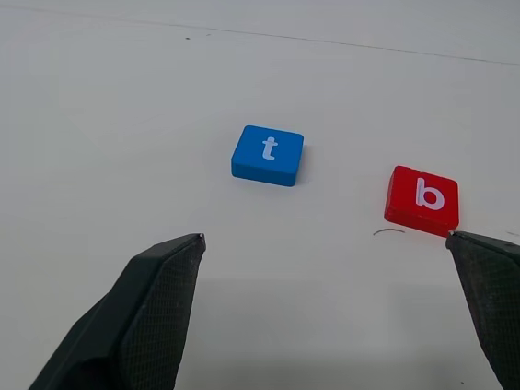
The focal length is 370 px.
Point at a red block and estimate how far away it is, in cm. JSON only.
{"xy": [421, 199], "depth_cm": 16.9}
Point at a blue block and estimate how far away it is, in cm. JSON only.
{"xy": [267, 156], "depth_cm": 17.3}
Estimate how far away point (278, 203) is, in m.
0.170
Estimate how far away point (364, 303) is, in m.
0.140
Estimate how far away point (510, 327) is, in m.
0.075
